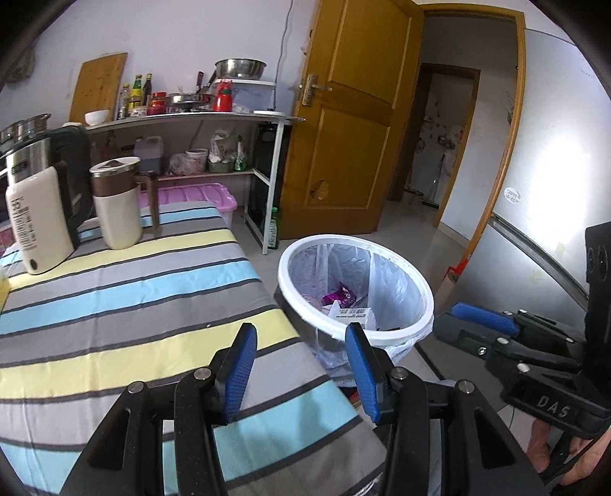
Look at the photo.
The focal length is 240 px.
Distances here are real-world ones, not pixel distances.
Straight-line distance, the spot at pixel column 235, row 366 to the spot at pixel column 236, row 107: 1.082 m.
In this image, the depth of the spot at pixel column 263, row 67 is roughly 0.859 m.
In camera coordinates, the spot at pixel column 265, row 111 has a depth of 0.828 m.
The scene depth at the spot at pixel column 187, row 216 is 0.417 m.
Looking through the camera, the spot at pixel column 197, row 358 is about 0.193 m away.
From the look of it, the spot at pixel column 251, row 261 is 1.203 m from the camera.
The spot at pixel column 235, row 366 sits 0.081 m from the camera.
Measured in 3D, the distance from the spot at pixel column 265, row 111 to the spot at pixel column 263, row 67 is 0.363 m.
